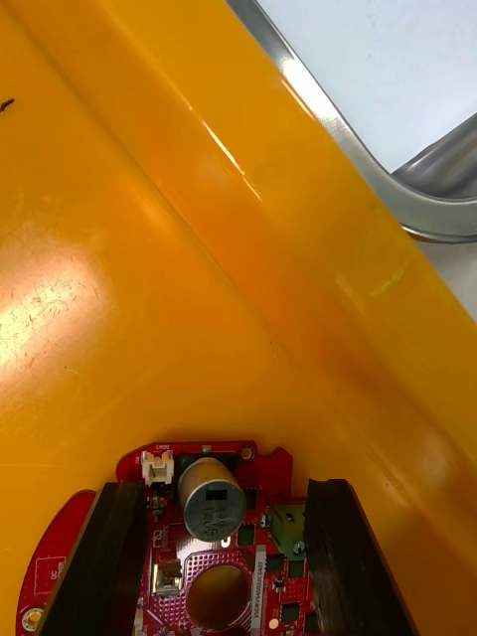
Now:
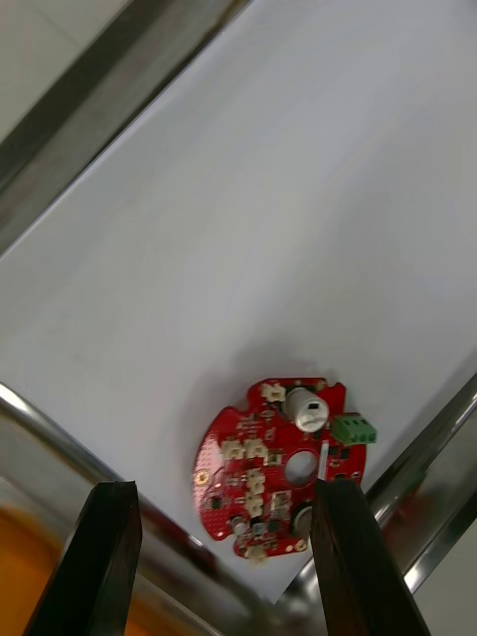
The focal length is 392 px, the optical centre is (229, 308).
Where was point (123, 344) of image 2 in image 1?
out of view
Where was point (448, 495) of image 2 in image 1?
out of view
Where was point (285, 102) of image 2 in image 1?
out of view
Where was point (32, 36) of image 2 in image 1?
out of view
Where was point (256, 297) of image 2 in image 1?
out of view
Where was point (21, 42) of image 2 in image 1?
out of view
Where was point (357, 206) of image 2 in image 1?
out of view
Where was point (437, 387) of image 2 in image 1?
out of view
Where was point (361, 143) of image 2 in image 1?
out of view
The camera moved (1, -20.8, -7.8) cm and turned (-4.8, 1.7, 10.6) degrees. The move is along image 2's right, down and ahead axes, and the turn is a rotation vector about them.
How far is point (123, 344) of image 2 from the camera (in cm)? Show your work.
Match in image 1: out of view, so can't triangulate
Depth by eye ≈ 18.4 cm
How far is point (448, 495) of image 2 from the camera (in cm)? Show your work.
Match in image 1: out of view, so can't triangulate
Depth by eye ≈ 18.5 cm
